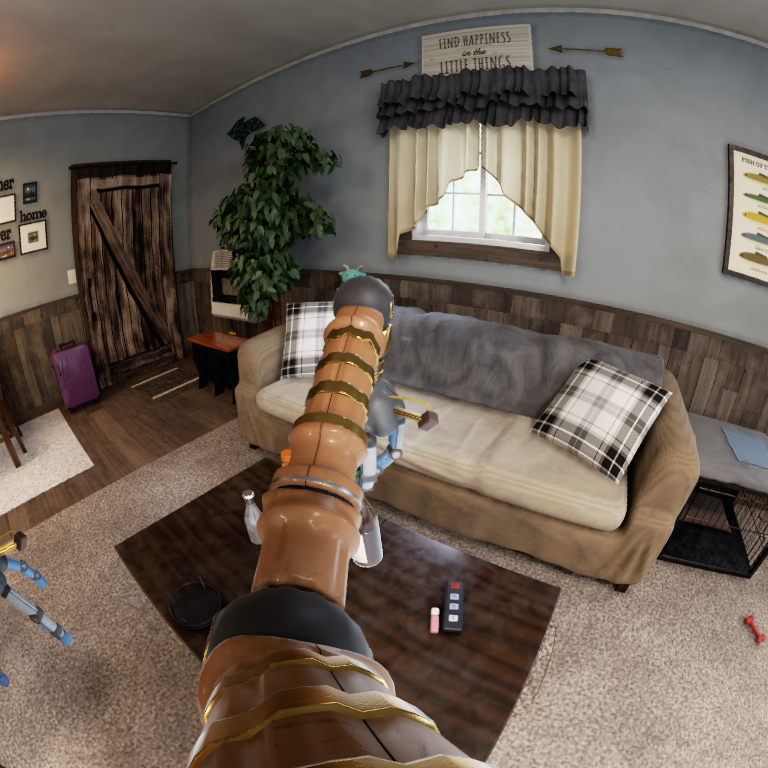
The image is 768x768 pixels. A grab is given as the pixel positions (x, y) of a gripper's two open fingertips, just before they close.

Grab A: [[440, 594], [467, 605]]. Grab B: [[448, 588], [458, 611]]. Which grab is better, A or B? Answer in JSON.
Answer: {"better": "A", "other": "too_narrow"}

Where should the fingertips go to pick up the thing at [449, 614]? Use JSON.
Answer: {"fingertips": [[438, 604], [468, 606]]}

